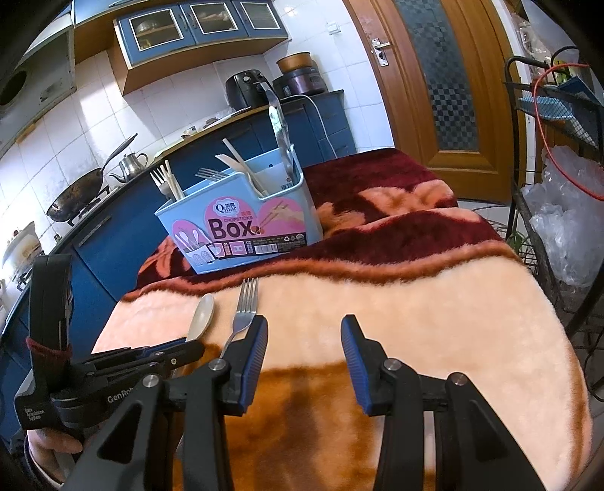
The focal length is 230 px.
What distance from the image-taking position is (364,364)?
80mm

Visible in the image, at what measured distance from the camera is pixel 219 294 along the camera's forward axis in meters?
0.25

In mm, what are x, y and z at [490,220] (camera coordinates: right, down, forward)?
(1042, -232, 958)

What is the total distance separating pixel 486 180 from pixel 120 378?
1.56 metres

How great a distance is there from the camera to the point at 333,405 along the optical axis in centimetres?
12.0

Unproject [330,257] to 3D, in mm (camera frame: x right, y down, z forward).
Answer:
(28, -4, 229)

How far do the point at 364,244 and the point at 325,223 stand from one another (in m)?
0.09

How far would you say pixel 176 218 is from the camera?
24.9 cm

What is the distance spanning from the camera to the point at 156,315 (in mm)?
259

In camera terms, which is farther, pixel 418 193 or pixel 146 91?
pixel 146 91

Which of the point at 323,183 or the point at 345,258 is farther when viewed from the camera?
the point at 323,183

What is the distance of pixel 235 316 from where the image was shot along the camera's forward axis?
211 mm

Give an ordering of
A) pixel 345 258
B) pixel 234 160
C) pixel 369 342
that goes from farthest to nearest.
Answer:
1. pixel 234 160
2. pixel 345 258
3. pixel 369 342

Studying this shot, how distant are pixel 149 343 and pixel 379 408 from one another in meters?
0.27

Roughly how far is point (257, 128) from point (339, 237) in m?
0.89

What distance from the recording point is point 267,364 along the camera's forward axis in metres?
0.16

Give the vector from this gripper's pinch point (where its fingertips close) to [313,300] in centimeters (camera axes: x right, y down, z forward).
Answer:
(0.8, -0.4, 6.6)

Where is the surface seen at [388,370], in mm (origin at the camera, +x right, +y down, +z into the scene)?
(31, 39, 74)

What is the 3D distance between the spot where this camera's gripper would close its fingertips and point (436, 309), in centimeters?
9.6

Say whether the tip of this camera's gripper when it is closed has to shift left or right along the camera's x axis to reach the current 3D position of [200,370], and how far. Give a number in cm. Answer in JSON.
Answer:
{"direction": "left", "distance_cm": 3.9}

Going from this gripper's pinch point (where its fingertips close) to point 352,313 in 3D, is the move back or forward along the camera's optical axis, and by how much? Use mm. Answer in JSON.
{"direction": "forward", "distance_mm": 41}

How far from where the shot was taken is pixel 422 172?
0.31m

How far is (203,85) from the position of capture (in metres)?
1.04

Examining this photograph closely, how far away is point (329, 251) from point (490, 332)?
0.554ft

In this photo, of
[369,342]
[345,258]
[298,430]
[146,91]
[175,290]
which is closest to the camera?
[369,342]

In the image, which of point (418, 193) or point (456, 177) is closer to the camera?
point (418, 193)

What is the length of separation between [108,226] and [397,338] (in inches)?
32.65
